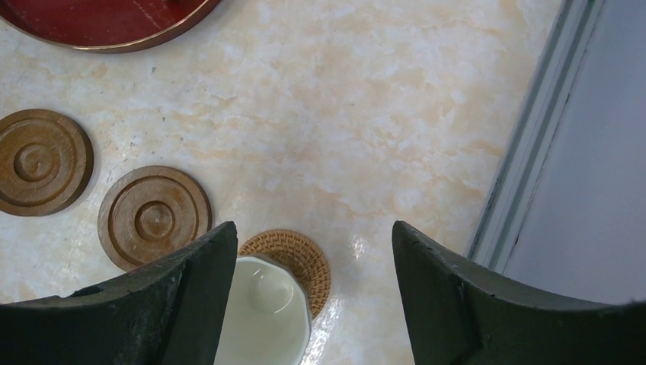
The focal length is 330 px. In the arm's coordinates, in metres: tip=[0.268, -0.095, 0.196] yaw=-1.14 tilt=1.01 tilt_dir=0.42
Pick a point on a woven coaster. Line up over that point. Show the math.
Woven coaster: pixel (290, 249)
Going straight down, the gripper lands at: (313, 231)
Error right in the image ≈ -0.022 m
Error up in the image ≈ -0.017 m
Image right, in the arm's axes = (cos(yaw), sin(yaw)) = (cos(-1.14), sin(-1.14)) = (0.418, -0.909)
Image up, in the arm's axes = (-sin(yaw), cos(yaw)) = (0.909, 0.418)
Move = error right * image right + error up * image up = -0.022 * (0.418, -0.909) + (-0.017) * (0.909, 0.418) = (-0.025, 0.013) m
Goal = tip + move = (0.268, -0.095) + (-0.025, 0.013) = (0.243, -0.082) m
Distance to move = sqrt((-0.025)^2 + 0.013^2) = 0.028 m
Already lined up (within 0.02 m)? 0.028 >= 0.02, so no
